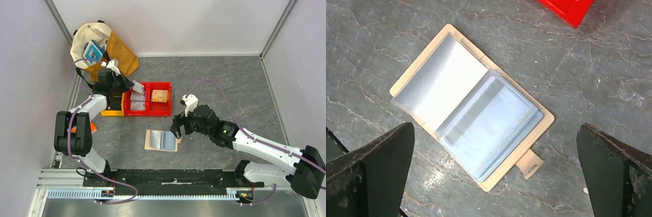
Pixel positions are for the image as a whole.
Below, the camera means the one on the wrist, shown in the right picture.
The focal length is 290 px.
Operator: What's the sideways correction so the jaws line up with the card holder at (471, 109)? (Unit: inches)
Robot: Left: 1.0 in
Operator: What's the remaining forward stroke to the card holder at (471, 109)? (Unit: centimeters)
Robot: 9.9 cm
